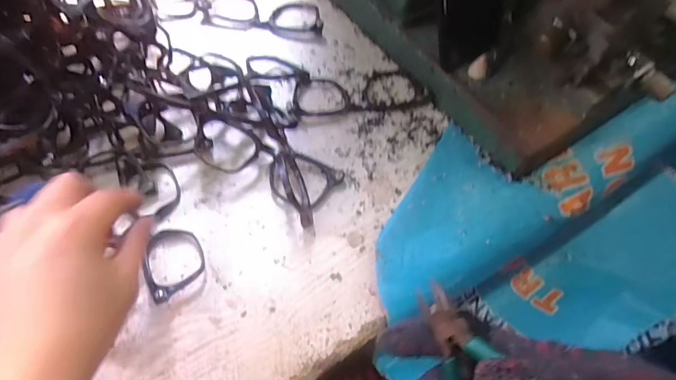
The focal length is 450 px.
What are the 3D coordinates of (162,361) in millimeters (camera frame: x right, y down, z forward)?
(-138, 135, 343)

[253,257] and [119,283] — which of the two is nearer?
[119,283]

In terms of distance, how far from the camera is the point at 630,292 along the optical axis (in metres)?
0.53

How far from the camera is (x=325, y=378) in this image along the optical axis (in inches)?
17.71

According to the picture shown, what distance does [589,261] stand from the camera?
563 mm

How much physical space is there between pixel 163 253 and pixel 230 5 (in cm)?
31.3

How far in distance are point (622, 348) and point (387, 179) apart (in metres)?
0.28

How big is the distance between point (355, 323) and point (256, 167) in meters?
0.17

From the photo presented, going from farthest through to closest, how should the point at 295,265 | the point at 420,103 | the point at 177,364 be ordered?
the point at 420,103, the point at 295,265, the point at 177,364

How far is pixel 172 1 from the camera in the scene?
529 mm

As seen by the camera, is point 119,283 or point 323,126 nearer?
point 119,283

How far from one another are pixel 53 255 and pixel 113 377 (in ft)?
0.52

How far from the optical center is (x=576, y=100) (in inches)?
16.67

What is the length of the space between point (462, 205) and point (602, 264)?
0.913 ft

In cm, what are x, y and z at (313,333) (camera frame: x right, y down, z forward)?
(-2.0, 11.7, 36.1)

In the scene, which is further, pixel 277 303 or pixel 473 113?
pixel 473 113

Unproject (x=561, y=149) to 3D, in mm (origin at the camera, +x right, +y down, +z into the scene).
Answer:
(217, -40, 446)

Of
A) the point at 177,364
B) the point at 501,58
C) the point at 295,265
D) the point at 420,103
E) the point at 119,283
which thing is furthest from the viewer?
the point at 420,103

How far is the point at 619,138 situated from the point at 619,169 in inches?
1.22

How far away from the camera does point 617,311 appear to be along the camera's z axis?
488mm

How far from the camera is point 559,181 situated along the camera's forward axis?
44.1cm

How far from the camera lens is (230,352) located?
35.0 cm

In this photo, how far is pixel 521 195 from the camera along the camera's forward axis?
16.70 inches
